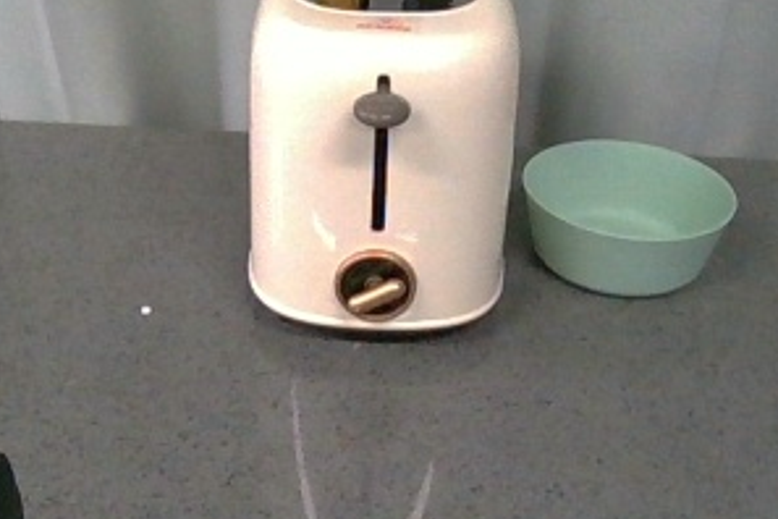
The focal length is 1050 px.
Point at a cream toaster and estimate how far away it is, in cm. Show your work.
Position in the image: (378, 103)
Edge pixels: (249, 122), (511, 132)
Apparent span = sqrt((511 - 249)^2 + (132 - 122)^2) = 262 px
Physical span ≈ 12.2 cm
Depth = focal length * physical span / apparent span = 1050 * 12.2 / 262 = 48.9 cm
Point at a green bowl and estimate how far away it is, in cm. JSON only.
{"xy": [645, 195], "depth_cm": 64.9}
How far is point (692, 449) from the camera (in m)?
0.476
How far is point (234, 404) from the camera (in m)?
0.499
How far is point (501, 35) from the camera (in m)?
0.473
